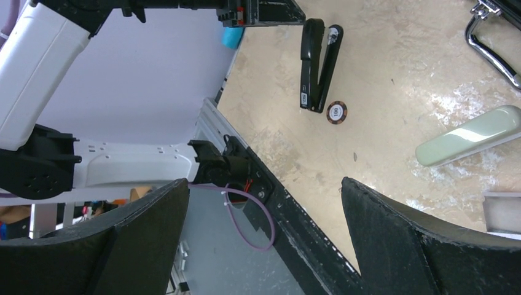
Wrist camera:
Prompt: what length is the stapler at (315,84)
Give it in cm.
Response: 13.7 cm

Prompt: The stapler at (315,84) is how far from the camera? Give it in cm.
Response: 45.3 cm

